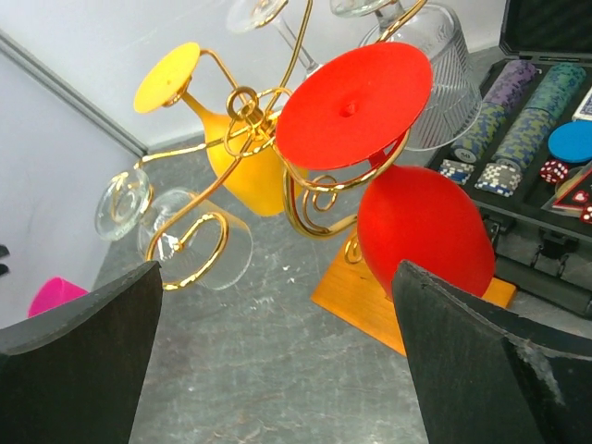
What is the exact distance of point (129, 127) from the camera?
3.281 ft

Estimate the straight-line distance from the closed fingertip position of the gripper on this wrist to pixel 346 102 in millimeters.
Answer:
87

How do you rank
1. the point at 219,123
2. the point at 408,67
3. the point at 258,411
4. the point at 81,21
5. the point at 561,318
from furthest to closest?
1. the point at 81,21
2. the point at 258,411
3. the point at 561,318
4. the point at 219,123
5. the point at 408,67

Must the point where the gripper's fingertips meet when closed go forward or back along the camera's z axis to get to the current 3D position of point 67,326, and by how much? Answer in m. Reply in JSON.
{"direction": "back", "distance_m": 0.065}

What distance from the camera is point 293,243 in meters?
0.62

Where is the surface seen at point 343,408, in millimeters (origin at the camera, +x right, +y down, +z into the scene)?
(55, 215, 462)

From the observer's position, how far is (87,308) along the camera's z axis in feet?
0.31

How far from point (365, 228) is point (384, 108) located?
0.303 ft

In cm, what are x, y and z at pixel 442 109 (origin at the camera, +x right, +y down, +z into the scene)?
(9.4, -7.2, 26.0)

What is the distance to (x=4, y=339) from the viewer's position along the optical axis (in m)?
0.07

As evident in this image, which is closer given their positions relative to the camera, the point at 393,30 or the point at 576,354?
the point at 576,354

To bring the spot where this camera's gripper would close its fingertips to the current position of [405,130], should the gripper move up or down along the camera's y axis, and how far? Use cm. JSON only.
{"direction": "up", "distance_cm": 5.3}

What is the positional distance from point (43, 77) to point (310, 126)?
918mm

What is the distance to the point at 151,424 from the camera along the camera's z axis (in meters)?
0.59

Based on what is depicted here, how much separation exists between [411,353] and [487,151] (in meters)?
0.41

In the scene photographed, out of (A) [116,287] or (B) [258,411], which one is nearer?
(A) [116,287]

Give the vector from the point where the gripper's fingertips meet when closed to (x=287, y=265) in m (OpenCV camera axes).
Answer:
(-0.007, 0.048, 0.457)

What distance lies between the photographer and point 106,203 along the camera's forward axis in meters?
0.28

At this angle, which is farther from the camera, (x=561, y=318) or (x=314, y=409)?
(x=314, y=409)

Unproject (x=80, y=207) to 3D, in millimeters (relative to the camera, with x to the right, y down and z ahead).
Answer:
(-514, -34, 932)

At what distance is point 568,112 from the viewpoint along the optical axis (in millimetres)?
444

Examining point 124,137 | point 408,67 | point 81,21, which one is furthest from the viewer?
point 124,137

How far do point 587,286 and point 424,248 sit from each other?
26.5cm

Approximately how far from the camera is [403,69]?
17.3 centimetres

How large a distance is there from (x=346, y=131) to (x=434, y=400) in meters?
0.11

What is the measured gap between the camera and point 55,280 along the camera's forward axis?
2.012 ft

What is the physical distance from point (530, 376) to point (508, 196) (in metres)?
0.41
